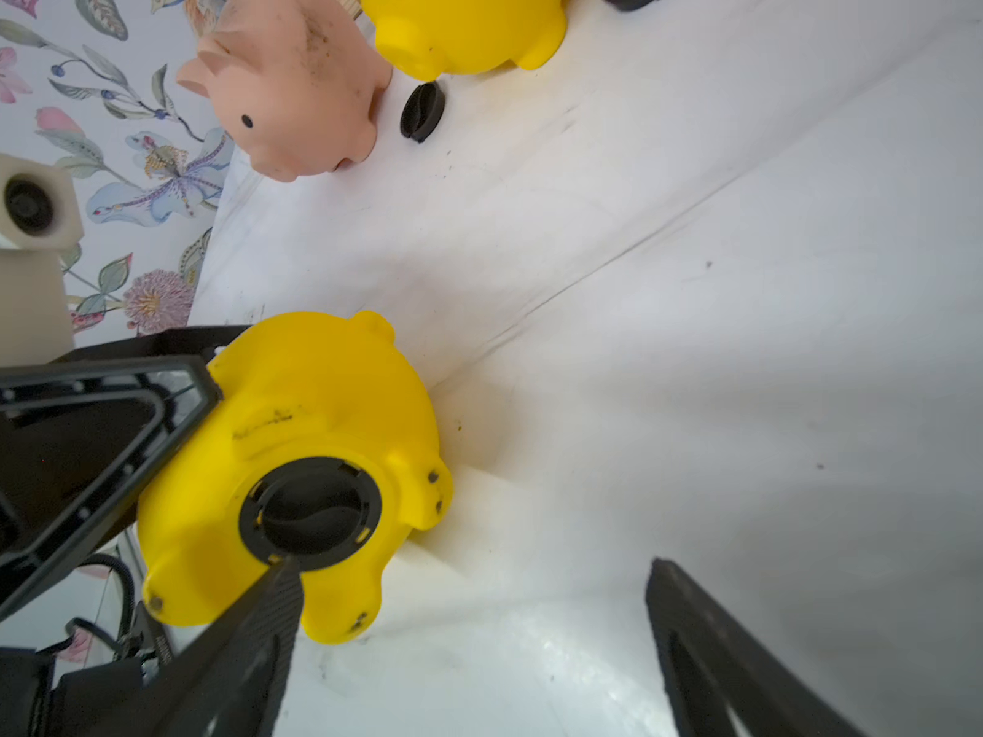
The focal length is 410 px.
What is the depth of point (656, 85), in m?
0.16
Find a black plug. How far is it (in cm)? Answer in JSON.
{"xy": [310, 511], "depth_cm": 13.5}
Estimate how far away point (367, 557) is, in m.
0.14
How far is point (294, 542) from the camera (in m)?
0.14
